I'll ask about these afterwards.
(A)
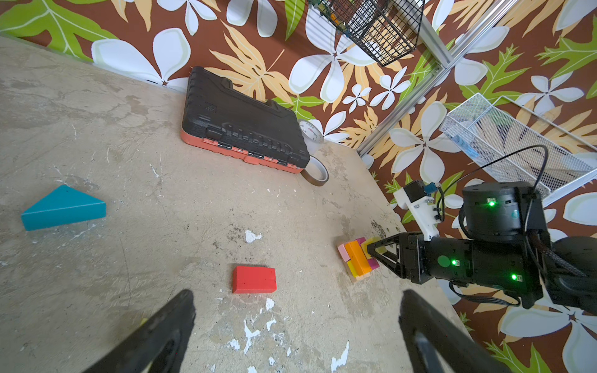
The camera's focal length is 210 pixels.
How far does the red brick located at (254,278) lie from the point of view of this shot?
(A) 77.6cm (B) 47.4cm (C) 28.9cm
C
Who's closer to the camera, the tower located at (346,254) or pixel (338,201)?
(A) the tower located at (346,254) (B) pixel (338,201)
A
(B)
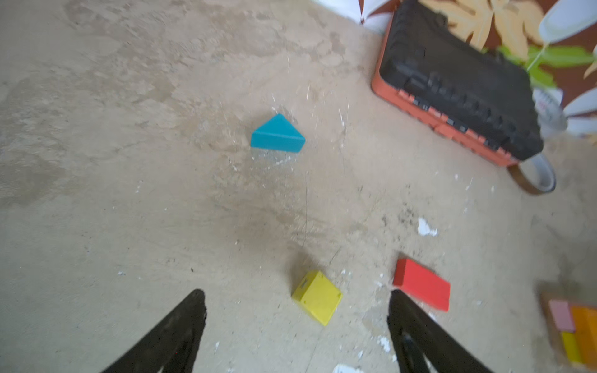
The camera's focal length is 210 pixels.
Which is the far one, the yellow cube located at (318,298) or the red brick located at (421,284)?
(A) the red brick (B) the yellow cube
A
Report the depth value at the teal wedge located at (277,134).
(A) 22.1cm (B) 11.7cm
A
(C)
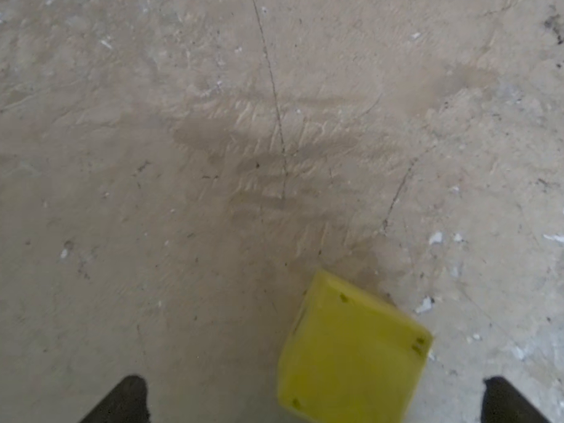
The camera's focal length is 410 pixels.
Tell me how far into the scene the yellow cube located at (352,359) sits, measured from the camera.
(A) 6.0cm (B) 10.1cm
B
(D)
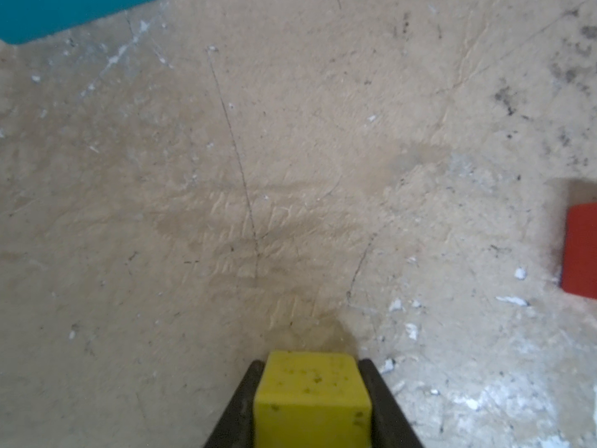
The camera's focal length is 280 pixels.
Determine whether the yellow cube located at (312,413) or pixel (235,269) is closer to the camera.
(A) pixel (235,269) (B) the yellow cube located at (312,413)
B
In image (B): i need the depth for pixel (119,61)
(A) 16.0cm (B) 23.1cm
B
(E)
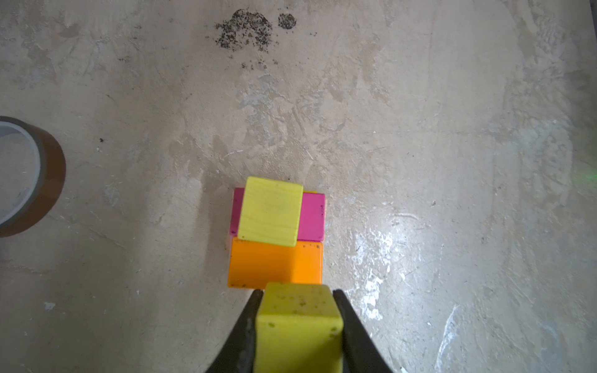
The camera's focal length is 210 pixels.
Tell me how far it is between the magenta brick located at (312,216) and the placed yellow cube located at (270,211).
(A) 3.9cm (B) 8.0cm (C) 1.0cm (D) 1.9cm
A
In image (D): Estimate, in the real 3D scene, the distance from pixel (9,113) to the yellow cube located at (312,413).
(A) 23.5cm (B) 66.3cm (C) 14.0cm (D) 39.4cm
C
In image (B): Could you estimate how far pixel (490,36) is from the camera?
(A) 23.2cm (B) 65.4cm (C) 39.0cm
C
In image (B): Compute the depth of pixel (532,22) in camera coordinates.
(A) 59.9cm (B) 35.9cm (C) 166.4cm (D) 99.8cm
B
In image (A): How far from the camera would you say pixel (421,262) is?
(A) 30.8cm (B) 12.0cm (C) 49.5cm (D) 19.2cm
A
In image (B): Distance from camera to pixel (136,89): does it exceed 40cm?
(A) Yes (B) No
B
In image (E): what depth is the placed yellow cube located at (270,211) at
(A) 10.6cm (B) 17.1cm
A
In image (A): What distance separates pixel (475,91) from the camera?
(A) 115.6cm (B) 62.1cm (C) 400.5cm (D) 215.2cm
B
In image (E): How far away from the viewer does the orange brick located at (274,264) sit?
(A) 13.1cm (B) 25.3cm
A
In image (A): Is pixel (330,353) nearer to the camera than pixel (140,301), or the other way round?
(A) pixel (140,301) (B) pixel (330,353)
A
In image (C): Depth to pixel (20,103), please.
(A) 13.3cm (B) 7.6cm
A
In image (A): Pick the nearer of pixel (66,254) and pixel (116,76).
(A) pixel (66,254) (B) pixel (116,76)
A
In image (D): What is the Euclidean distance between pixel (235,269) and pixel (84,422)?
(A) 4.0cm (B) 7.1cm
B
